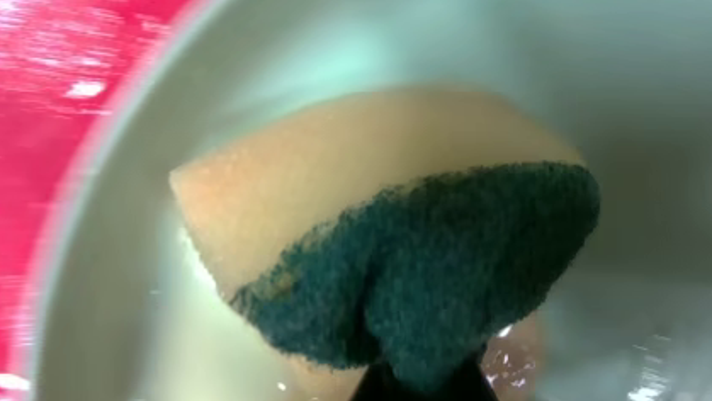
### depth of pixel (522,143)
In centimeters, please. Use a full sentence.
Pixel (522,143) sits 9 cm from the camera.

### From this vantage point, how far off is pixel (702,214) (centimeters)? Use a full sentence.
Pixel (702,214) lies at roughly 10 cm from the camera.

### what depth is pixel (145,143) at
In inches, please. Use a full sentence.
Along the camera's viewing axis, pixel (145,143) is 4 in out.

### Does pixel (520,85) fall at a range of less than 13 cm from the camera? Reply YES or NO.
YES

